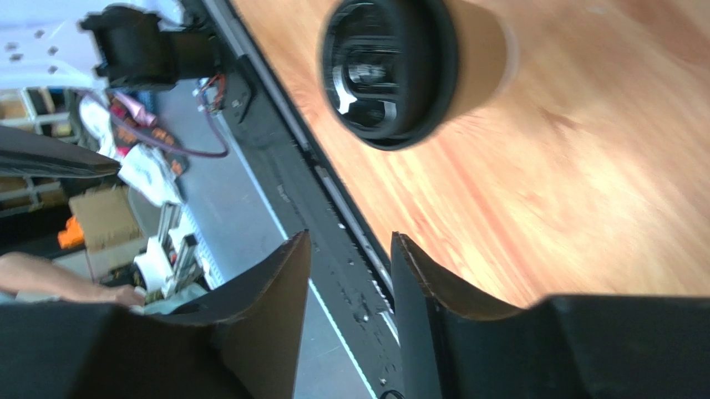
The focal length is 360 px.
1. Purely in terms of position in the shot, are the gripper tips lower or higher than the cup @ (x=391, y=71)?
Lower.
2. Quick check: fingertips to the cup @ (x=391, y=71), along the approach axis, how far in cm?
About 6.6 centimetres.
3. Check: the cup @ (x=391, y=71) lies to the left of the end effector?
No.
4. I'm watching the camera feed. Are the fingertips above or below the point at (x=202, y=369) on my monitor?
Above.
